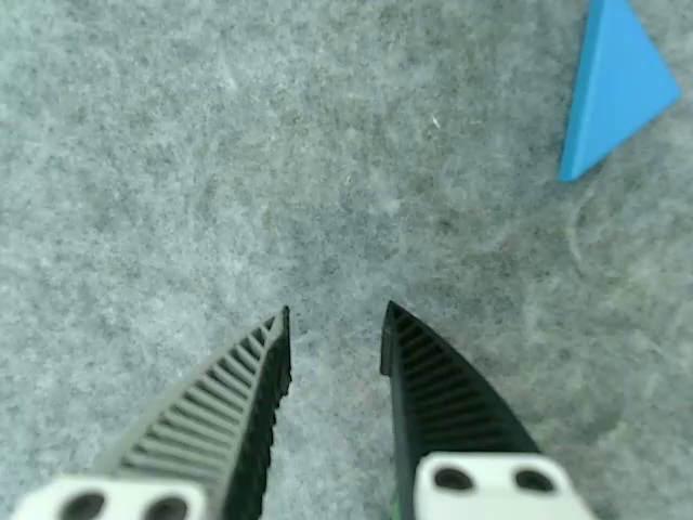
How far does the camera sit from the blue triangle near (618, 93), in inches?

Approx. 4.7 in

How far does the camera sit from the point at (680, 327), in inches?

Approx. 5.5 in

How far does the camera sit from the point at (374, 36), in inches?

Approx. 4.9 in

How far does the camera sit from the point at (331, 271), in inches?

Approx. 5.3 in

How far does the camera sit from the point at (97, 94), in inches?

Approx. 4.9 in

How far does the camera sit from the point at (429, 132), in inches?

Approx. 5.1 in

